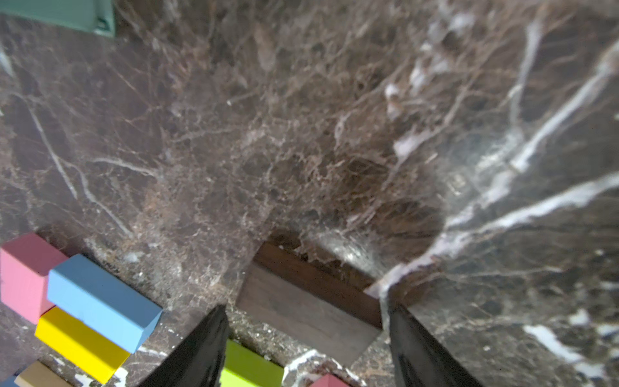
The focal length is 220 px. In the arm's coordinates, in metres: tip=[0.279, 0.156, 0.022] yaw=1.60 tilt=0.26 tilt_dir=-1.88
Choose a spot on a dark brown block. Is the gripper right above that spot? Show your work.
Dark brown block: pixel (302, 291)
Going straight down, the gripper lands at: (308, 318)
Offset right in the image ≈ -0.003 m
Offset up in the image ≈ 0.016 m
Image right, in the arm's axes = (cos(yaw), sin(yaw)) = (cos(1.60), sin(1.60)) = (-0.029, 1.000)
Image up, in the arm's axes = (-sin(yaw), cos(yaw)) = (-1.000, -0.029)
Move = offset right · image right + offset up · image up = -0.003 · (-0.029, 1.000) + 0.016 · (-1.000, -0.029) = (-0.016, -0.003) m
Target = tip + move = (0.279, 0.156) + (-0.016, -0.003) = (0.263, 0.153) m
Length of the move = √((-0.016)² + (-0.003)²) = 0.016 m
Lined up (within 0.02 m)? 0.016 < 0.02, so yes
